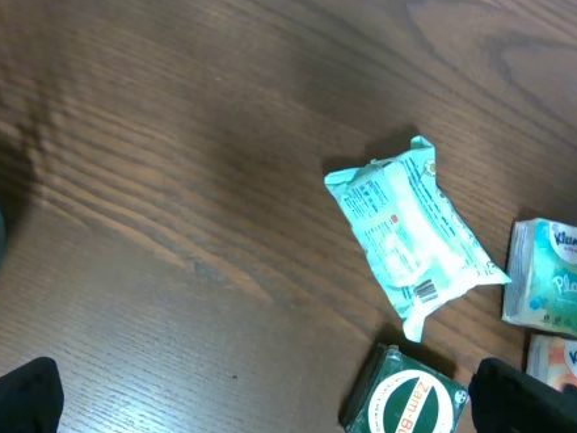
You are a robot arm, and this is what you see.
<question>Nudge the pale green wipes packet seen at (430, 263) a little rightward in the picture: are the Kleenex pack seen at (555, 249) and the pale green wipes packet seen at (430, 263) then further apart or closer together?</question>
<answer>closer together</answer>
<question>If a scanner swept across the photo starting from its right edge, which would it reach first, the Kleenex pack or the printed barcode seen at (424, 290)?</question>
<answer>the Kleenex pack</answer>
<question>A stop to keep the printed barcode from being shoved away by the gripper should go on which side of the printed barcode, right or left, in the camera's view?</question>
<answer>right</answer>
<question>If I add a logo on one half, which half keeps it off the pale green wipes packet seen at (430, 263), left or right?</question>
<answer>left</answer>
